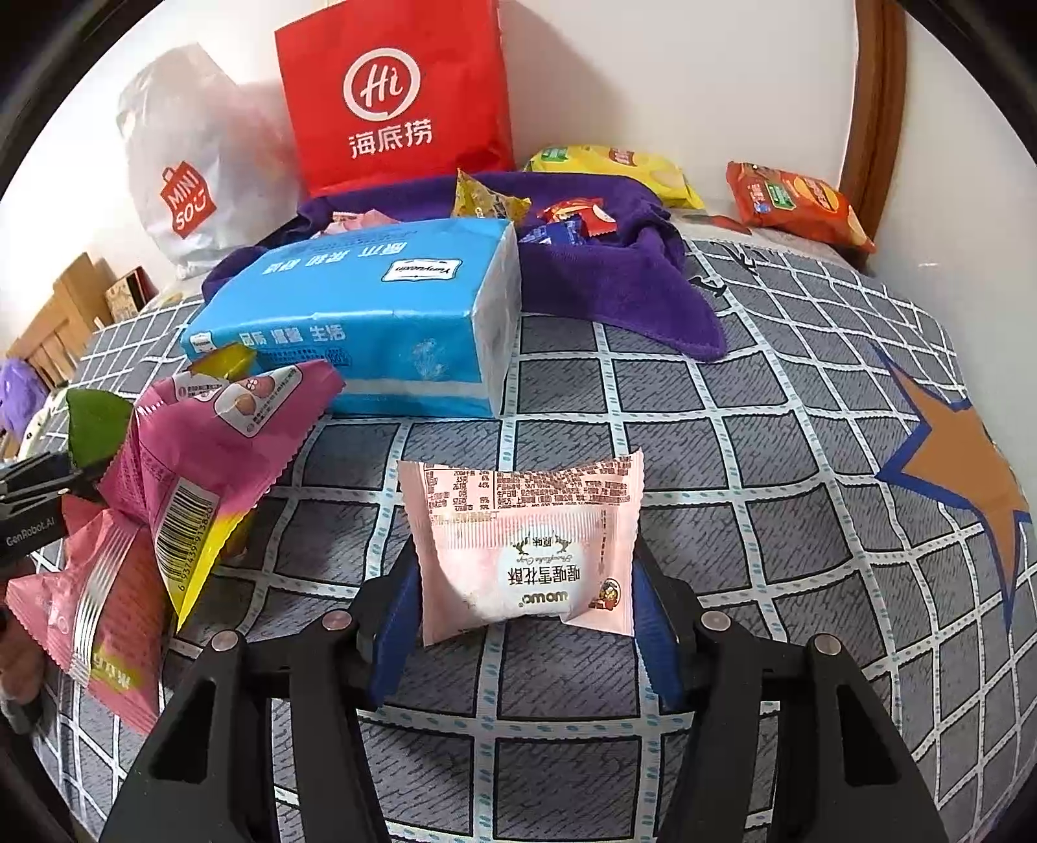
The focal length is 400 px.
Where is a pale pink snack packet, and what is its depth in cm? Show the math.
Location: (525, 552)
Opposite edges: (417, 553), (633, 543)
Size in pixels = sqrt((633 - 417)^2 + (553 - 543)^2) = 216 px
Physical size: about 5.8 cm
Depth = focal length * physical size / size in pixels = 400 * 5.8 / 216 = 10.7 cm
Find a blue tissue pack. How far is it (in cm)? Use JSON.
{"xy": [363, 323], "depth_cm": 12.3}
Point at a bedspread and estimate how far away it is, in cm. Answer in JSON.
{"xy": [778, 454], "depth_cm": 13.8}
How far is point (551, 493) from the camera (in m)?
0.104
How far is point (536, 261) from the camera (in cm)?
18.7
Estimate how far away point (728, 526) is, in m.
0.122
